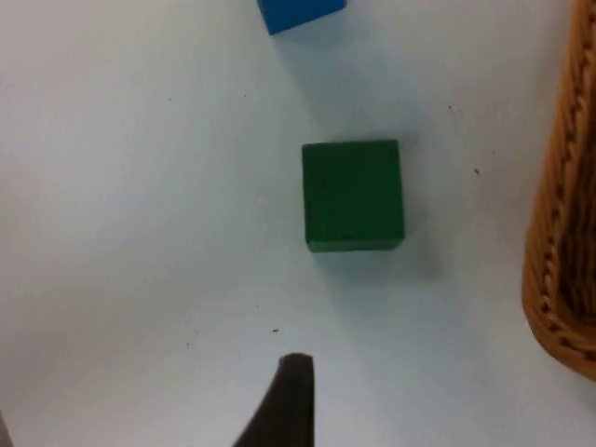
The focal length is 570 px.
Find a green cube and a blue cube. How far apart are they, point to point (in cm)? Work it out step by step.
Green cube: at (353, 195), depth ≈ 27.6 cm
Blue cube: at (300, 14), depth ≈ 33.0 cm
Gap across the image ≈ 11.2 cm
Depth gap = 33.0 - 27.6 = 5.4 cm
Distance = sqrt(gap across the image^2 + depth gap^2) = sqrt(11.2^2 + 5.4^2) = 12.4 cm
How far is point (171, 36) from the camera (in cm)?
34.3
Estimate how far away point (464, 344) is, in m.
0.31
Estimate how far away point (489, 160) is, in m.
0.32
